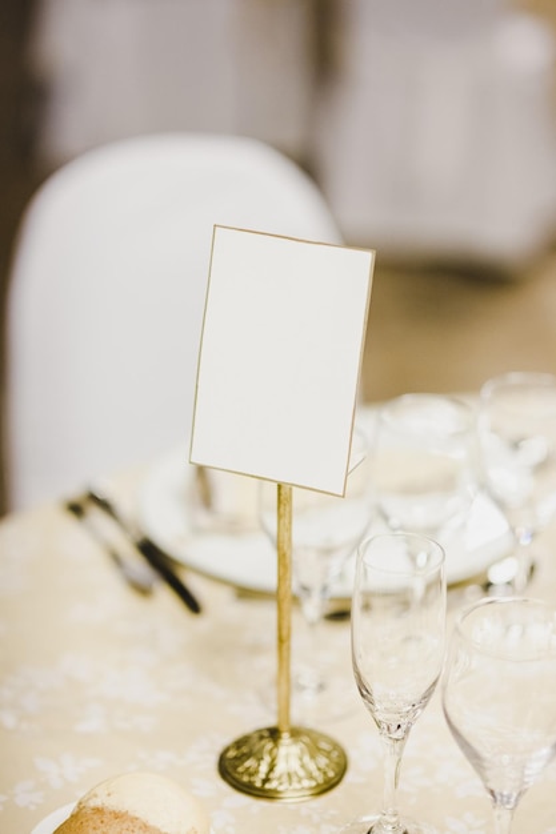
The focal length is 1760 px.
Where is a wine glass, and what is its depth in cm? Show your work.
Location: (396, 650)
Edge pixels: (388, 832), (402, 533)
Size in pixels = √((402 - 388)² + (832 - 533)²) = 299 px
Actual size ≈ 18.3 cm
Distance from the camera = focal length · actual size / size in pixels = 1760 · 18.3 / 299 = 107.7 cm
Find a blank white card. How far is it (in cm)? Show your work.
Location: (282, 357)
Edge pixels: (274, 480), (290, 237)
Size in pixels = √((290 - 274)² + (480 - 237)²) = 244 px
Actual size ≈ 14.8 cm
Distance from the camera = focal length · actual size / size in pixels = 1760 · 14.8 / 244 = 106.8 cm
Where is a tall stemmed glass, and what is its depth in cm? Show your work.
Location: (322, 569)
Edge pixels: (308, 716), (356, 428)
Size in pixels = √((356 - 308)² + (716 - 428)²) = 292 px
Actual size ≈ 21.1 cm
Distance from the camera = focal length · actual size / size in pixels = 1760 · 21.1 / 292 = 127.2 cm
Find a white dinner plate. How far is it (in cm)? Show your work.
Location: (256, 546)
Edge pixels: (142, 522), (507, 552)
Size in pixels = √((507 - 142)² + (552 - 522)²) = 366 px
Actual size ≈ 29.7 cm
Distance from the camera = focal length · actual size / size in pixels = 1760 · 29.7 / 366 = 142.8 cm
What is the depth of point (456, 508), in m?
1.358
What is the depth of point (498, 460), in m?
1.354
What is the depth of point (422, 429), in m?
1.386
